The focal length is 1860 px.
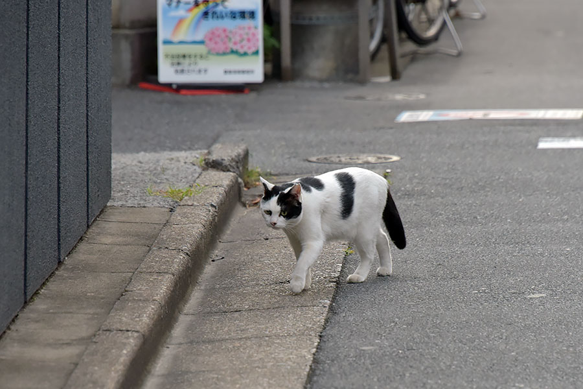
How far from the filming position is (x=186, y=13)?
934 inches

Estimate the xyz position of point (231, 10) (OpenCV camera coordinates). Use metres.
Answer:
(-0.77, -2.36, 23.86)

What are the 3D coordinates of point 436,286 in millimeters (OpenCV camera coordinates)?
(717, 455, 9164)

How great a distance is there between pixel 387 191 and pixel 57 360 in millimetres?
3118

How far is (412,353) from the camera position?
24.3 ft

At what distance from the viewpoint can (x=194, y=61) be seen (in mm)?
23906

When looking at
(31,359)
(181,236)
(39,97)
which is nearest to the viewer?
(31,359)

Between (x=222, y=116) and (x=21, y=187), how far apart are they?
13.3m

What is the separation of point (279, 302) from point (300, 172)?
624 centimetres

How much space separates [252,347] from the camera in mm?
7641

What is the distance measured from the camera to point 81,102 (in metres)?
9.77

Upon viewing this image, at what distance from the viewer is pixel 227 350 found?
7.62 meters

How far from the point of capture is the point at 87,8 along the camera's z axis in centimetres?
1005

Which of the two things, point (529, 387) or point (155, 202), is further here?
point (155, 202)

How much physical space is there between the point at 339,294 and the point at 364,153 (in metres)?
7.56

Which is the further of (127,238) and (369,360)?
(127,238)

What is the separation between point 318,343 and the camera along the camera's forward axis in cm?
769

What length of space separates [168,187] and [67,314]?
178 inches

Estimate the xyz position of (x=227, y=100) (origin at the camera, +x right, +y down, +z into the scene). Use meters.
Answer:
(-0.79, -1.16, 22.87)

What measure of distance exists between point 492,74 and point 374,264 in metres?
16.3

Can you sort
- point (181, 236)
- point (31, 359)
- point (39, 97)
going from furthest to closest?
point (181, 236) → point (39, 97) → point (31, 359)

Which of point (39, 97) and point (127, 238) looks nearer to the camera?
point (39, 97)

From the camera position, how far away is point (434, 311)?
841 cm
